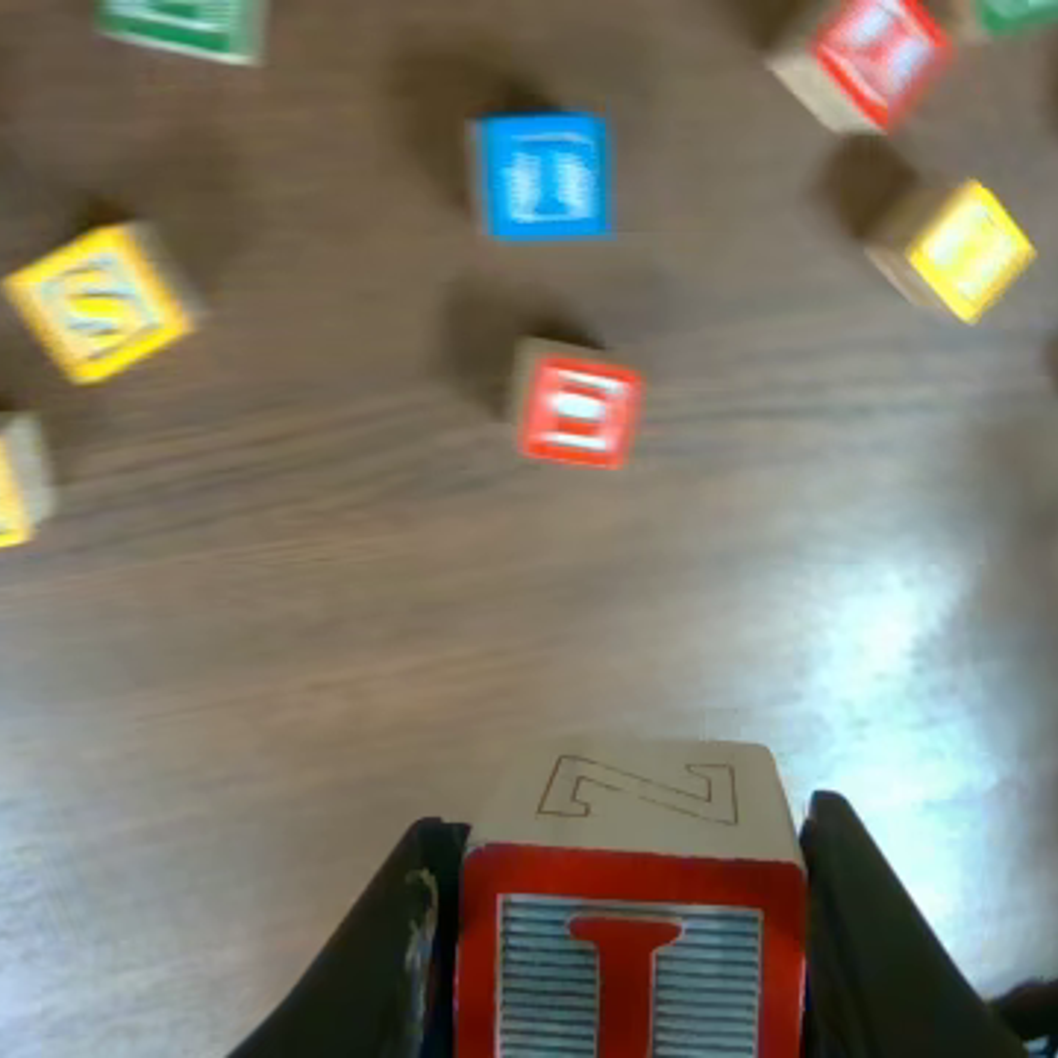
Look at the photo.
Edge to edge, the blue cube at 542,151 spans 1.4 in.
